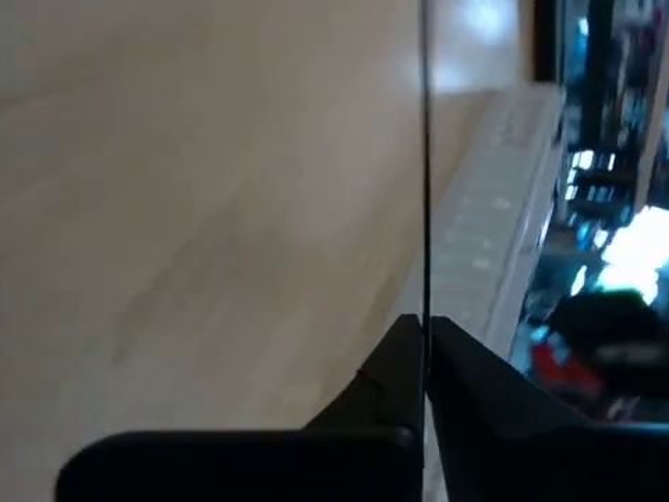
Input: Seen from the camera, which is farther off, the spot at (509, 405) or the spot at (88, 438)?
Output: The spot at (88, 438)
Input: Depth to the spot at (335, 437), please. A rough figure will do. Don't use digits.
Output: Four centimetres
Input: In terms of distance from the camera, does the spot at (346, 396) exceed the spot at (335, 379)? Reply YES or NO.
Output: NO
Input: Quick sanity check: the spot at (661, 395) more than 30 centimetres out from the camera? Reply YES or NO.
Output: NO
Input: I want to know how far the spot at (619, 432) is from the camera. A rough figure will do. Don't use digits.
Output: Three centimetres
Input: Estimate how far the spot at (509, 405) lies from the spot at (335, 437) in the physical scene. A rough figure will do. Don't use digits.
Output: Four centimetres
Input: I want to know how far the spot at (619, 432) is from the spot at (335, 379). A rough figure will do. Don't use digits.
Output: Thirteen centimetres
